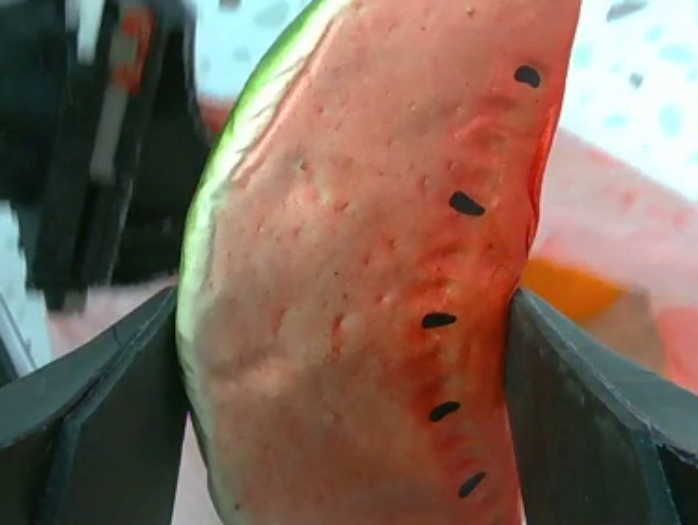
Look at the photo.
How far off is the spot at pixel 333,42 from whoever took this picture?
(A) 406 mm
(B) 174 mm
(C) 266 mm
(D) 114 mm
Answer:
(D) 114 mm
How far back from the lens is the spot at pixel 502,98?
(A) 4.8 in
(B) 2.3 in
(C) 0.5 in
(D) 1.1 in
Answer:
(A) 4.8 in
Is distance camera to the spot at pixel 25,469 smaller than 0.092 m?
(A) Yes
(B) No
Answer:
(A) Yes
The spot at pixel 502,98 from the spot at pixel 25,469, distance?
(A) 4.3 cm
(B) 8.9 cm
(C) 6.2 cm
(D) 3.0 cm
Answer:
(B) 8.9 cm
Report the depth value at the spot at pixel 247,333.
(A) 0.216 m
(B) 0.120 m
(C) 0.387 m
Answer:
(B) 0.120 m
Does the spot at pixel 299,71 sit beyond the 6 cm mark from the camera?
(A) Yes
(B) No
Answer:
(A) Yes
